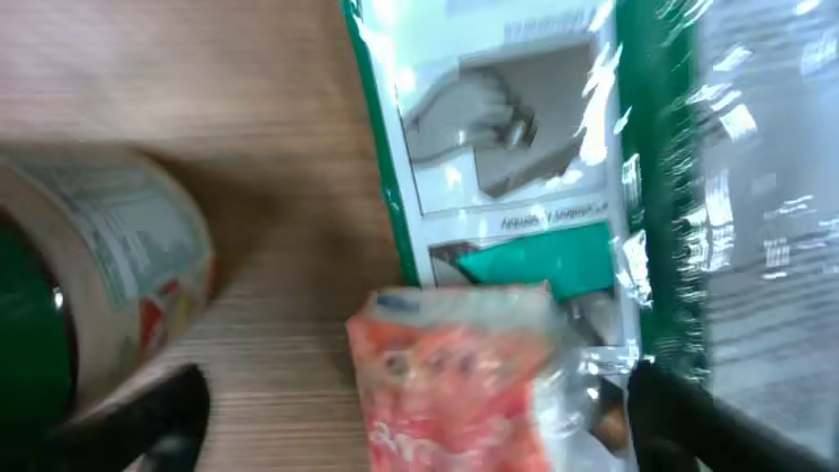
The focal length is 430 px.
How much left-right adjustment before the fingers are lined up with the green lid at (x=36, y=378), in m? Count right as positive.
-0.063
